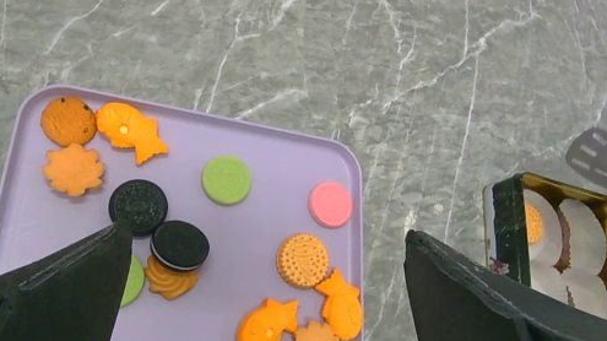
Q: A crop window starts centred on the image; to move it farther from the orange cookie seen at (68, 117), should it slide left or right?
Options: left | right
A: right
Q: Pushing the orange cookie from its left side in the image, would it travel toward the middle or the edge of the photo?
Options: the middle | the edge
A: the middle
